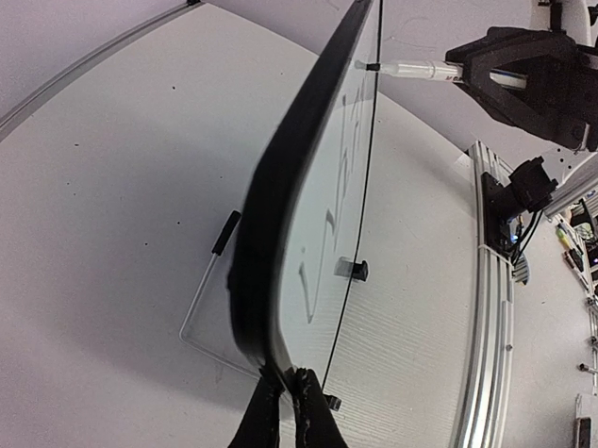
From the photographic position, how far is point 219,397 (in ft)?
0.87

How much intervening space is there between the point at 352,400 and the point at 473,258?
33.2 centimetres

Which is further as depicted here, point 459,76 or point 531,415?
point 531,415

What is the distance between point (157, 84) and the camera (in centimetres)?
41.5

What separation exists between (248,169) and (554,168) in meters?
0.53

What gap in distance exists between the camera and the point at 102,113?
356 millimetres

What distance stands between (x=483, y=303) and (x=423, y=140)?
33.8cm

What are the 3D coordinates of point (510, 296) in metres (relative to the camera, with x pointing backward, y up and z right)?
(-0.473, -0.129, 0.373)

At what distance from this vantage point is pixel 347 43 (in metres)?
0.07

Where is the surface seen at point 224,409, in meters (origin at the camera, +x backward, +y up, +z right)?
(-0.260, -0.174, -0.068)

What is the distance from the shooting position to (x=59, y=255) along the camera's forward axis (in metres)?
0.26

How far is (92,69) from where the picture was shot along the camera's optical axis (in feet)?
1.26

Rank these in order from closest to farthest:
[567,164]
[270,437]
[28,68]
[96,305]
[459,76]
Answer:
[270,437], [459,76], [96,305], [28,68], [567,164]

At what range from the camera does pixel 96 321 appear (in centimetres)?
25.2

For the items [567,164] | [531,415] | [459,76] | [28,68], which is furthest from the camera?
[567,164]

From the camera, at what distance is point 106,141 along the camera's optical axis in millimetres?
341

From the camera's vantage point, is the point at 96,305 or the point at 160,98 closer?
the point at 96,305

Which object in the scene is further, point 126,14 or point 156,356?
point 126,14

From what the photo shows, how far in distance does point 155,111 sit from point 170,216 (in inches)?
6.52

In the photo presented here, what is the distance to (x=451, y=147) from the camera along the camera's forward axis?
0.64 m

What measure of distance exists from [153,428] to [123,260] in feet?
0.54

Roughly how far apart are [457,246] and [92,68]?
654 mm

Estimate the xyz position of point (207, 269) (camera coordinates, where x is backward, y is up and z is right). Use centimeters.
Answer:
(-32.0, -4.7, -9.5)
